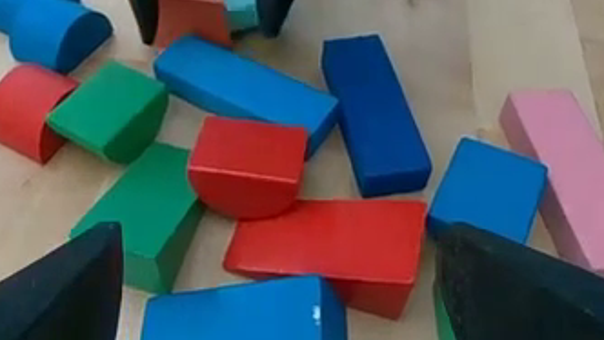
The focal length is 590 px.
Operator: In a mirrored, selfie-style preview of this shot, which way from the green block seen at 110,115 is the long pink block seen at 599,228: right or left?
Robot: left
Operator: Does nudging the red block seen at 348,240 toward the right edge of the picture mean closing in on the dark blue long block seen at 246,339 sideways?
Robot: no
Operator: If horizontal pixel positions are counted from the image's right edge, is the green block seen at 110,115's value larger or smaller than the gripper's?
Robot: larger
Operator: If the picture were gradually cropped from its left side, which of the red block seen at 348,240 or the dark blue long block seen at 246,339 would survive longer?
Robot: the red block
